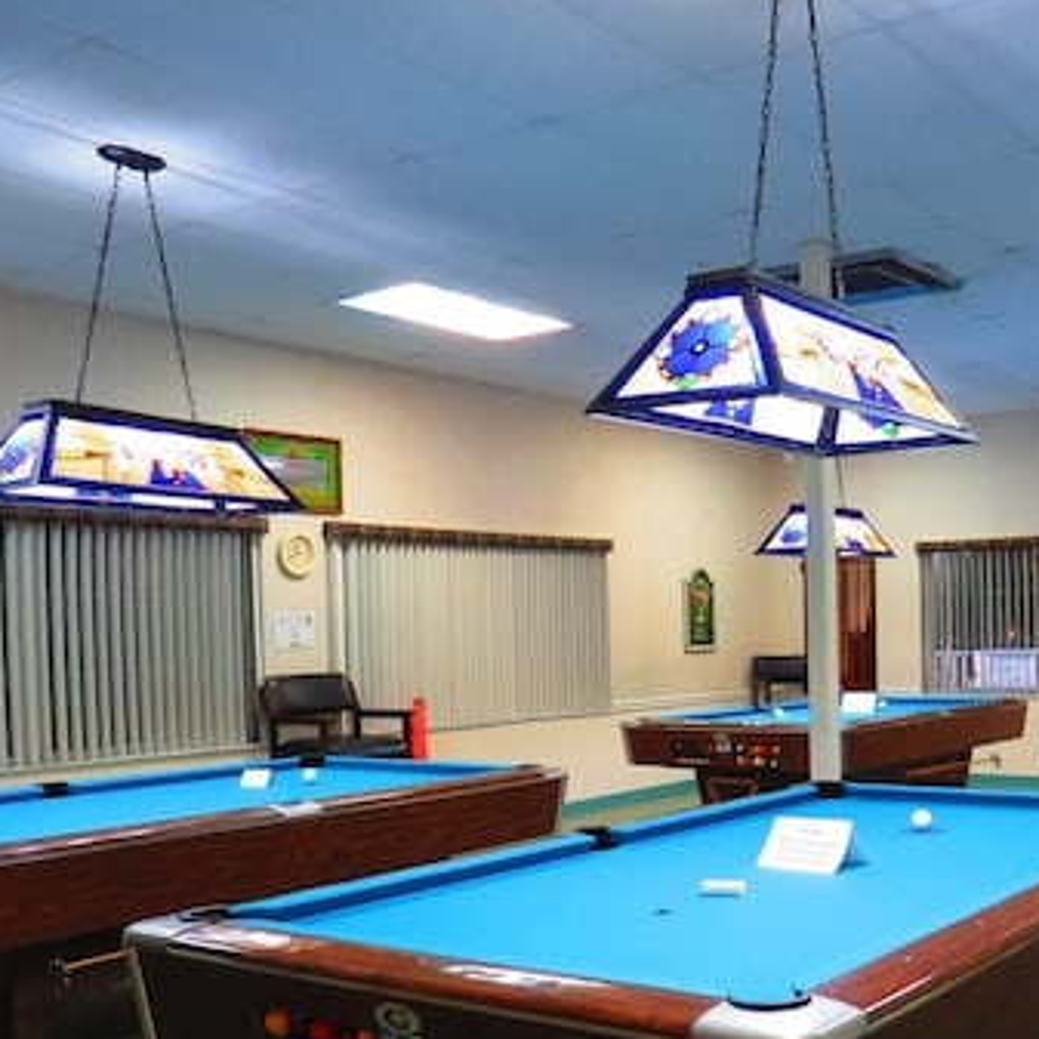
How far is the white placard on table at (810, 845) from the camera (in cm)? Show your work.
Opposite edges: (763, 842), (850, 848)
True span ≈ 18.2 cm
Apparent span = √((850 - 763)² + (848 - 842)²) = 87 px
Focal length ≈ 1330 px
Distance from the camera = focal length × true span / apparent span = 1330 × 18.2 / 87 = 278.2 cm
